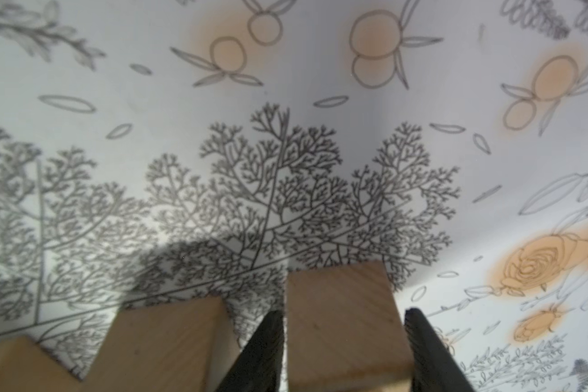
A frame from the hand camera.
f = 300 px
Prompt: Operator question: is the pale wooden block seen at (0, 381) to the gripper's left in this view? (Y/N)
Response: Y

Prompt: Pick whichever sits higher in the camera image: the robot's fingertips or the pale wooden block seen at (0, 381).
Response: the robot's fingertips

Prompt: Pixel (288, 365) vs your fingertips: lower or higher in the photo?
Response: lower

